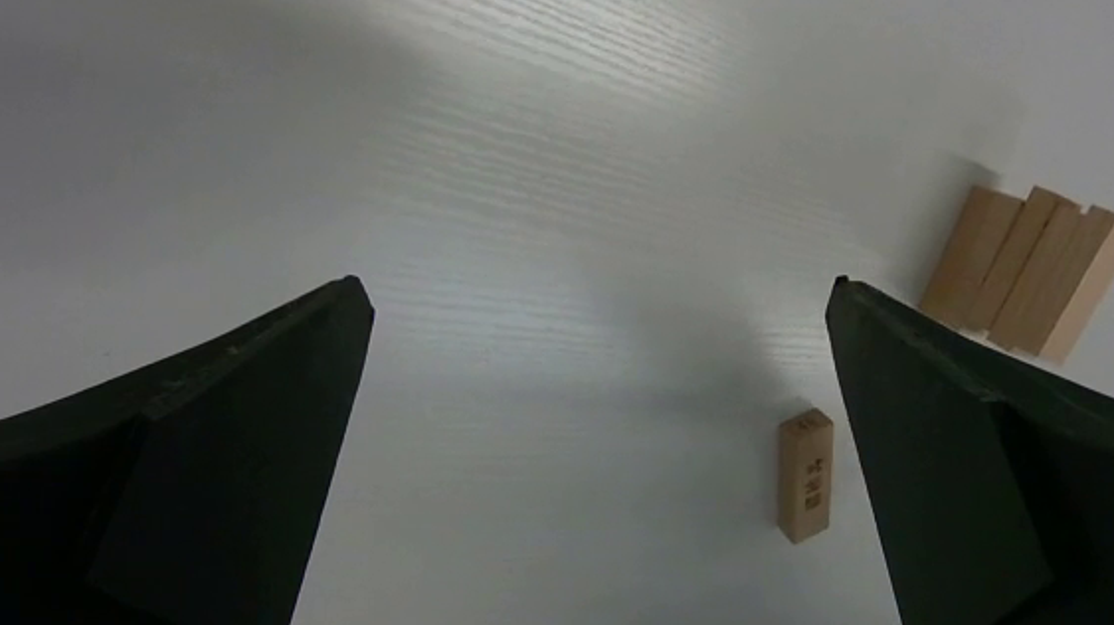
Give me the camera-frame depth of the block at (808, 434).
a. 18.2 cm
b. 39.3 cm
b. 39.3 cm

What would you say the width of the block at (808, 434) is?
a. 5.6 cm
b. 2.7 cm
b. 2.7 cm

